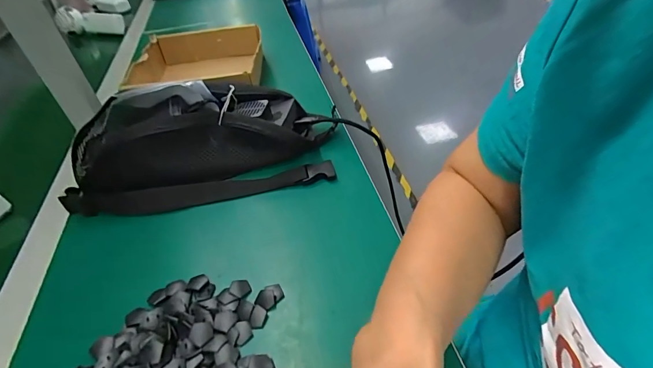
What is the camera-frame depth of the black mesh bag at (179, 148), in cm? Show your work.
Edges: (70, 155), (336, 127)
Physical size across the line of sight ≈ 31.8 cm
Size in the image = √((336 − 70)² + (155 − 127)²) = 267 px
Focal length ≈ 360 px
Depth = focal length × physical size / size in the image = 360 × 31.8 / 267 = 42.9 cm
